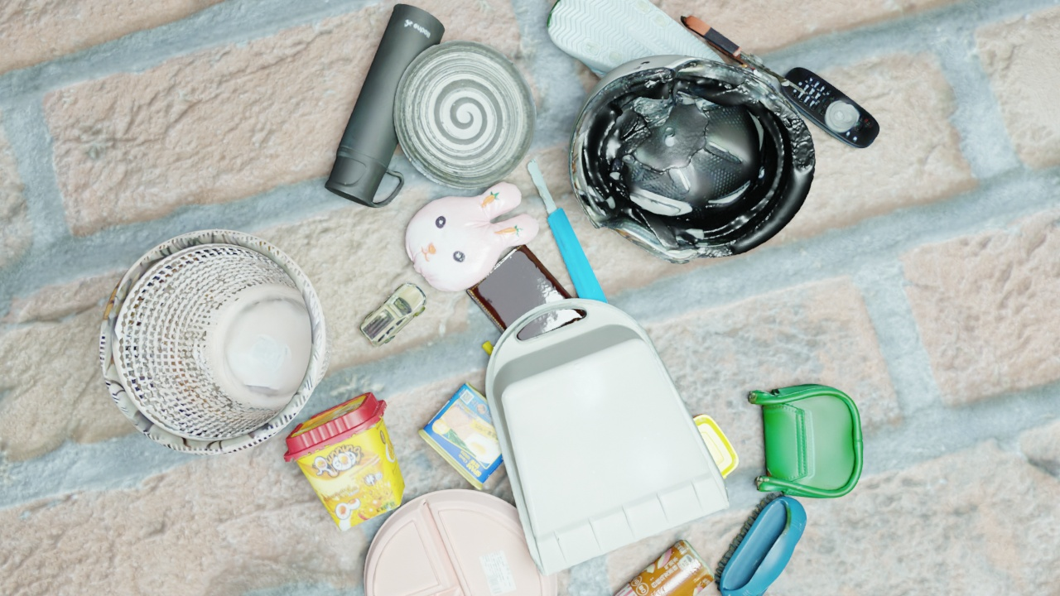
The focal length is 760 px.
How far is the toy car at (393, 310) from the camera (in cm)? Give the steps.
Opposite edges: (367, 338), (422, 290)
Real size parallel to the image plane ≈ 9.0 cm
Size in pixels = √((422 − 367)² + (338 − 290)²) = 73 px
Distance from the camera = focal length × real size / size in pixels = 760 × 9.0 / 73 = 93.7 cm
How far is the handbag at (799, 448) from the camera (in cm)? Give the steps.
Opposite edges: (763, 443), (863, 443)
Real size parallel to the image plane ≈ 11.7 cm
Size in pixels = 863 − 763 = 100 px
Distance from the camera = focal length × real size / size in pixels = 760 × 11.7 / 100 = 88.9 cm
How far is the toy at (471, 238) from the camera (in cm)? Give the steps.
Opposite edges: (409, 258), (521, 193)
Real size parallel to the image plane ≈ 15.8 cm
Size in pixels = √((521 − 409)² + (258 − 193)²) = 129 px
Distance from the camera = focal length × real size / size in pixels = 760 × 15.8 / 129 = 93.1 cm
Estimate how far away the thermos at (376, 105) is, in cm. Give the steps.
Opposite edges: (424, 10), (358, 203)
Real size parallel to the image plane ≈ 25.4 cm
Size in pixels = √((424 − 358)² + (203 − 10)²) = 204 px
Distance from the camera = focal length × real size / size in pixels = 760 × 25.4 / 204 = 94.6 cm
